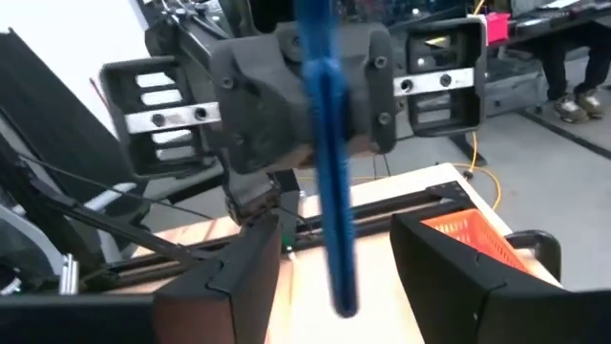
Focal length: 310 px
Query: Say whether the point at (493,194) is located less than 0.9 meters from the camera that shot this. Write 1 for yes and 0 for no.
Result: 0
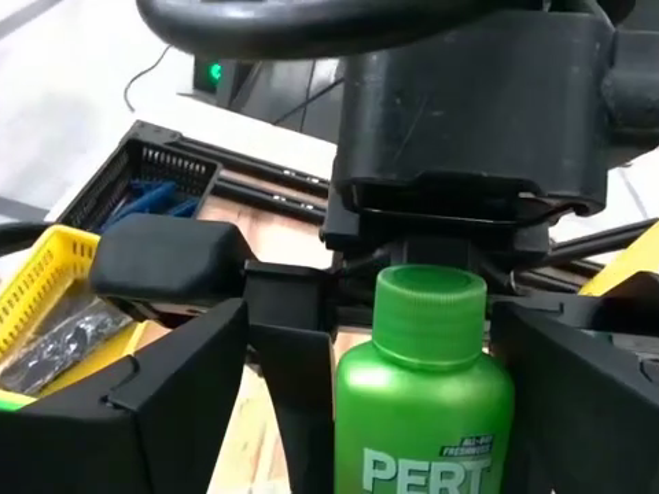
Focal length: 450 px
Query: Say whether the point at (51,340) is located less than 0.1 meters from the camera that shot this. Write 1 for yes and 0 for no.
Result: 0
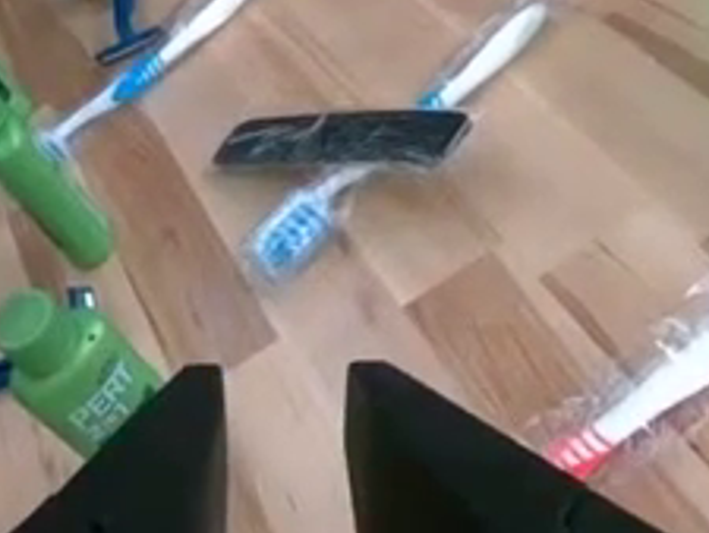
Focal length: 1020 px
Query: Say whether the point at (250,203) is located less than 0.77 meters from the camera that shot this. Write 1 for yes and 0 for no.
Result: 1
